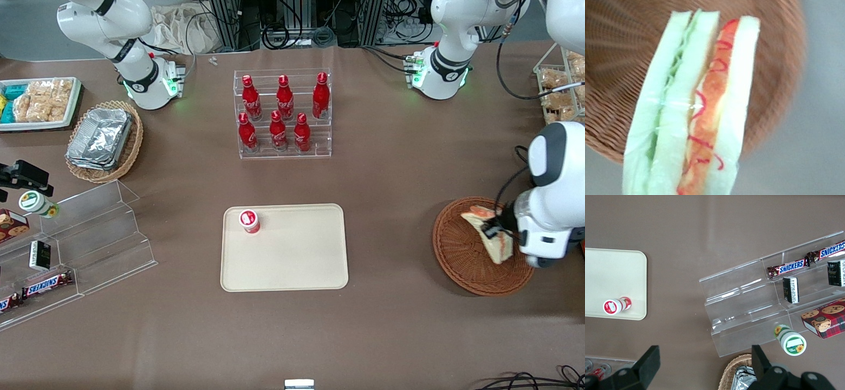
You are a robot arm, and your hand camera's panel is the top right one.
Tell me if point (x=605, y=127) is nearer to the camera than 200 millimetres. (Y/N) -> N.
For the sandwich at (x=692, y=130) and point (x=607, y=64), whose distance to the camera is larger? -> Point (x=607, y=64).
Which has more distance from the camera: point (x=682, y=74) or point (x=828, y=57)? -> Point (x=828, y=57).
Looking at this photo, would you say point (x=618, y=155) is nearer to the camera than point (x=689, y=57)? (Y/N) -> N.
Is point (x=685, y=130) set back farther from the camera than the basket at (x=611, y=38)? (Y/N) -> N.
